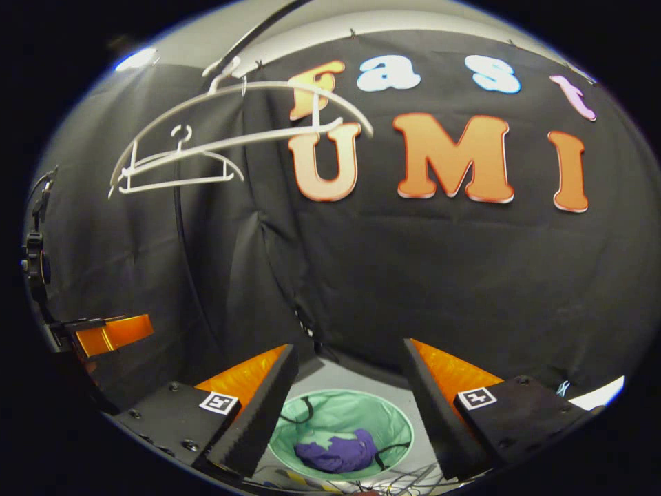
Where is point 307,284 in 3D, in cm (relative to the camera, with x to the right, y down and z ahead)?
(-12.3, 21.9, 114.3)

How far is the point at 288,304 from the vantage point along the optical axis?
3.893 feet

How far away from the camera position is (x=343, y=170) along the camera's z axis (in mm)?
825

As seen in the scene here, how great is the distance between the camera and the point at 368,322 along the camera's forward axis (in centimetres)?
96.4

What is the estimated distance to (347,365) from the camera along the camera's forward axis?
3.729 ft

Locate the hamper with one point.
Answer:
(343, 412)

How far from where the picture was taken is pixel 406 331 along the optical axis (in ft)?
2.825

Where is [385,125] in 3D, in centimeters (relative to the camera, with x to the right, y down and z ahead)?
(19.2, -51.5, 67.7)

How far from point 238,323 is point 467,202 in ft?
3.821

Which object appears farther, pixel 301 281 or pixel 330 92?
pixel 301 281

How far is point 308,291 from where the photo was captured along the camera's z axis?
1.149 meters

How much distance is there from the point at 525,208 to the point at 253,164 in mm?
1222

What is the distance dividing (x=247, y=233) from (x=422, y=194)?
0.850 metres

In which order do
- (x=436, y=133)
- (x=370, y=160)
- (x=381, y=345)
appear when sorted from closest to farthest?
(x=436, y=133) < (x=370, y=160) < (x=381, y=345)

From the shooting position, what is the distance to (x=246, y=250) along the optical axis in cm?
107.5

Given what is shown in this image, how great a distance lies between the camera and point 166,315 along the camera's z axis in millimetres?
740

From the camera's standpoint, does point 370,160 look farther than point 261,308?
No

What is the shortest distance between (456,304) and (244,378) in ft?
2.711
